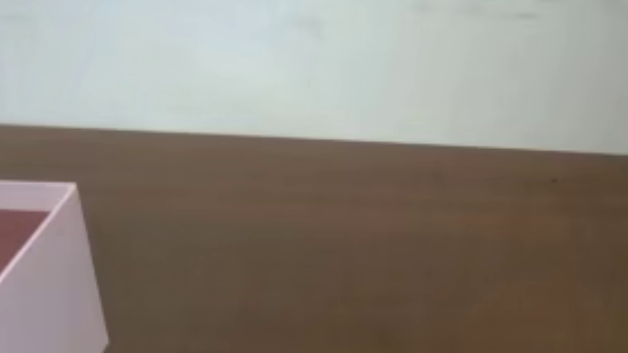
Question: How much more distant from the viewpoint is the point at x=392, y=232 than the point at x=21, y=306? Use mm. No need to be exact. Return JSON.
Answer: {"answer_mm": 197}

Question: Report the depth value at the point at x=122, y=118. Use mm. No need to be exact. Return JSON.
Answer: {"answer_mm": 660}

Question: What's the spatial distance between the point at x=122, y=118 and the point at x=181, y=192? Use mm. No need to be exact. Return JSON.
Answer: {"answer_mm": 139}

